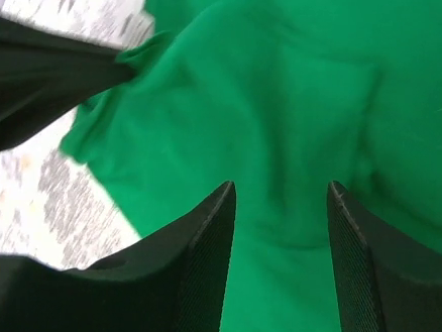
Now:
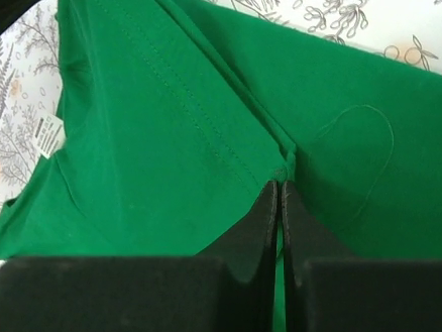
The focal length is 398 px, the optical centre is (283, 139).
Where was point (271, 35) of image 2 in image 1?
out of view
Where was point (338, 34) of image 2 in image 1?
out of view
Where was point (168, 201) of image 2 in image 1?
[289, 106]
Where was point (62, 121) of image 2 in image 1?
[153, 18]
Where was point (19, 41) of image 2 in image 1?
out of view
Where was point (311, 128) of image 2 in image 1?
out of view
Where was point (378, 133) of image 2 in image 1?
out of view
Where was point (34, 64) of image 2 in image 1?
out of view
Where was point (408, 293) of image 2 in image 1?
on the gripper
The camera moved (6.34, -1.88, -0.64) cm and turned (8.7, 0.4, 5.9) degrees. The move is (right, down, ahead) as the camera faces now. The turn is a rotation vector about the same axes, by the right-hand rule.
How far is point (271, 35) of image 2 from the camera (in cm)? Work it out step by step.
Same point in image 1: out of view, so can't triangulate
Depth ≈ 19.0 cm
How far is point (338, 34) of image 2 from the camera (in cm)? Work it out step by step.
Same point in image 1: out of view, so can't triangulate
Depth ≈ 17.4 cm
